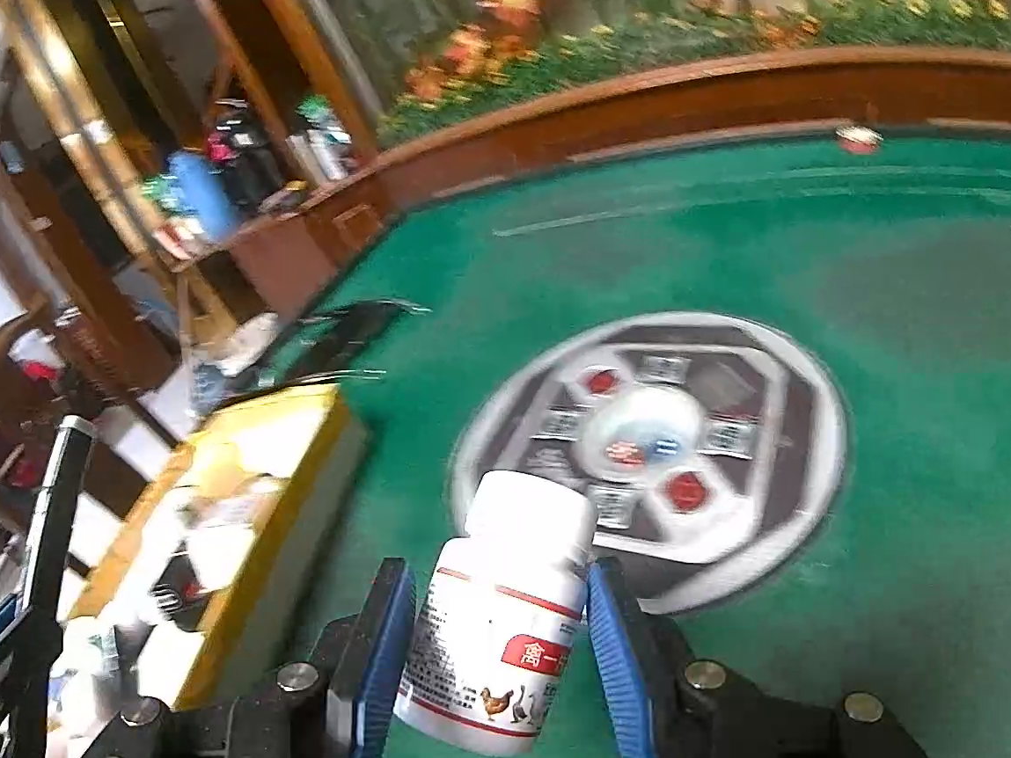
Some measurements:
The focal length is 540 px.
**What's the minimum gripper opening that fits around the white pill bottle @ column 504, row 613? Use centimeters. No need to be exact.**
3 cm

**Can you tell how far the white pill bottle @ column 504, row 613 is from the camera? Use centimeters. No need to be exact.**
10 cm

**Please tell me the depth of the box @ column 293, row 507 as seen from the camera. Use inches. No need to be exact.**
10 in

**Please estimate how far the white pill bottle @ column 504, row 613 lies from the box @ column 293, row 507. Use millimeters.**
192 mm

